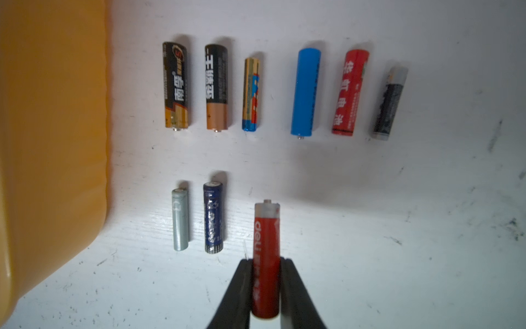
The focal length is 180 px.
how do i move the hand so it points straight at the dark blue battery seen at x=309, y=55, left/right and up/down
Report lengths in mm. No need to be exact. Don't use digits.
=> Right by twenty-seven millimetres / up by ninety-two millimetres
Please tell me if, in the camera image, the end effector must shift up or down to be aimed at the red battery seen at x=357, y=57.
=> Up
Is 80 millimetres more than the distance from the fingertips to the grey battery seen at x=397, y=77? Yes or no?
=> No
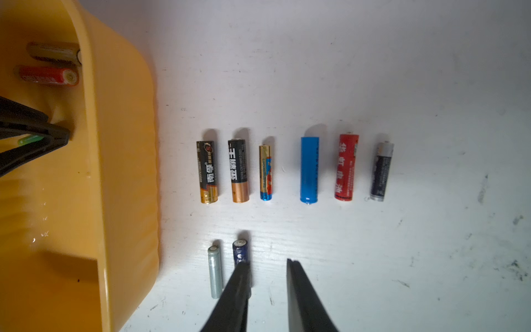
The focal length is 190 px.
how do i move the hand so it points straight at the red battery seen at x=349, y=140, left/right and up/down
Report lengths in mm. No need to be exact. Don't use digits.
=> Right by sixty millimetres / up by forty-three millimetres
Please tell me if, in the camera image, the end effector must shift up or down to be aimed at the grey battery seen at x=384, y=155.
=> Up
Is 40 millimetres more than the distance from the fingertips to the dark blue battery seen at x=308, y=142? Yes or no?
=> No
